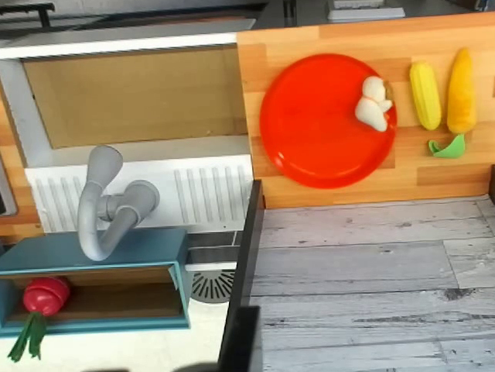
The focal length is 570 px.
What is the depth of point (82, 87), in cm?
84.2
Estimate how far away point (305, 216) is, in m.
0.781
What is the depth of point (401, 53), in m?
0.699
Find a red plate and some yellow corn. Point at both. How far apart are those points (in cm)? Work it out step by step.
Red plate: pixel (326, 149), depth: about 76.0 cm
Yellow corn: pixel (422, 72), depth: about 70.1 cm
Offset in the image plane: about 14.5 cm
Depth offset = 76.0 - 70.1 = 5.9 cm
Straight-line distance = sqrt(offset in the image plane^2 + depth offset^2) = sqrt(14.5^2 + 5.9^2) = 15.7 cm
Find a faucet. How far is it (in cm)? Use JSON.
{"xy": [123, 209], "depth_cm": 72.4}
